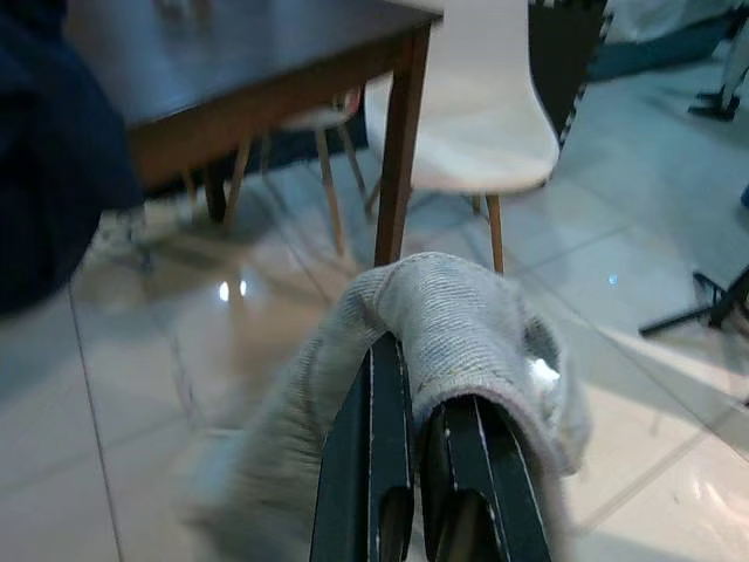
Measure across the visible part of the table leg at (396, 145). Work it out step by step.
True size: about 5.4 cm
Endpoints: (385, 144), (414, 148)
Apparent size = sqrt((414 - 385)^2 + (148 - 144)^2) = 29 px
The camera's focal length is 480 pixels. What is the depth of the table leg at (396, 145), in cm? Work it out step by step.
Depth = focal length * true size / apparent size = 480 * 5.4 / 29 = 89.4 cm
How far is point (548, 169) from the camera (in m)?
1.039
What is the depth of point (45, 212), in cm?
34.9
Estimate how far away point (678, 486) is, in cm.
95.6
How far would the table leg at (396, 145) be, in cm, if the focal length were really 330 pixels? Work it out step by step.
Depth = focal length * true size / apparent size = 330 * 5.4 / 29 = 61.4 cm
